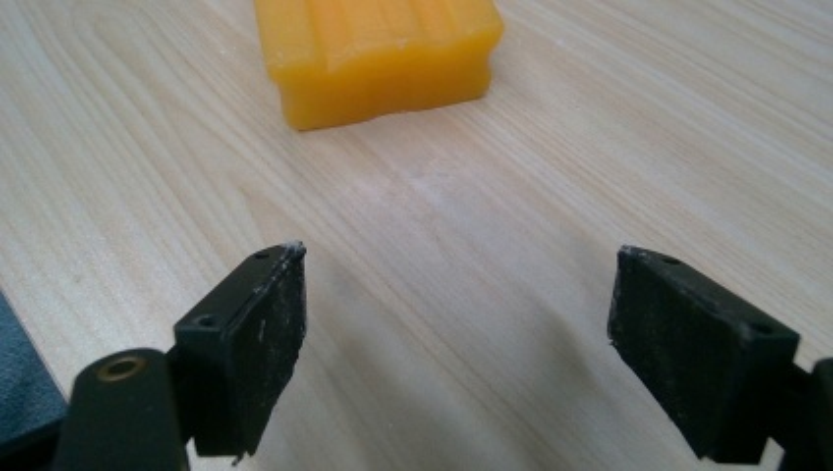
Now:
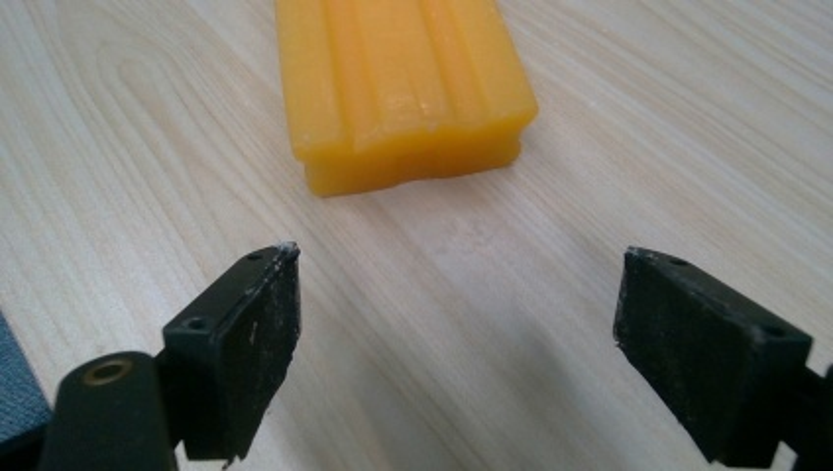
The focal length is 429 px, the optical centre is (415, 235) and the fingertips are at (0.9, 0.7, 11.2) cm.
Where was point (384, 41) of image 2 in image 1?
out of view
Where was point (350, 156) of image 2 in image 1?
[324, 76]
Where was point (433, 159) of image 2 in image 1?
[406, 87]
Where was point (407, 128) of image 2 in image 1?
[378, 45]
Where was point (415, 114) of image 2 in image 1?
[384, 31]
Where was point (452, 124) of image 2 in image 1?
[422, 42]
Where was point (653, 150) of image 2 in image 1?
[619, 80]
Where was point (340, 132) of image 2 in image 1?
[313, 50]
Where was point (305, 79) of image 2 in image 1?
[277, 6]
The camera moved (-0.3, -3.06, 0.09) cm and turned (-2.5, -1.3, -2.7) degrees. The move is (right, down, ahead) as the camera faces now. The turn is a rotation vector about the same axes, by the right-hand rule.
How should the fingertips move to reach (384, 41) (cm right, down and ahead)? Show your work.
Same point in image 1: out of view, so can't triangulate
Depth ≈ 13.1 cm
Right of the camera = (x − centre x) × depth ÷ focal length = (384 − 415) × 13.1 ÷ 429 = -0.9 cm
Down from the camera = (y − centre y) × depth ÷ focal length = (41 − 235) × 13.1 ÷ 429 = -5.9 cm
Offset = (right, down, depth) − fingertips = (-0.9, -5.9, 13.1) − (0.9, 0.7, 11.2) = (-1.8, -6.6, 1.9) cm
Between the fingers? no
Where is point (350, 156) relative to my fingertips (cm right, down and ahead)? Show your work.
Same point in image 1: (324, 76)
Lens distortion: small
With the camera's turn undone = (324, 76) rotated by (2.5, 1.3, 2.7) degrees = (341, 51)
Parallax in y = 51 − 156 = -105 px
Pixels from centre = 51 − 235 = -184 px
Depth = (focal length × move down − pixels from centre × move ahead) ÷ parallax = (429 × (-3.06) − (-184) × 0.09) ÷ (-105) = (-1312.74 − (-16.56)) ÷ (-105) = -1296.18 ÷ (-105) = 12.3 cm
Right of the camera = (x − centre x) × depth ÷ focal length = (350 − 415) × 12.3 ÷ 429 = -1.9 cm
Down from the camera = (y − centre y) × depth ÷ focal length = (156 − 235) × 12.3 ÷ 429 = -2.3 cm
Offset = (right, down, depth) − fingertips = (-1.9, -2.3, 12.3) − (0.9, 0.7, 11.2) = (-2.8, -3.0, 1.1) cm
Between the fingers? no
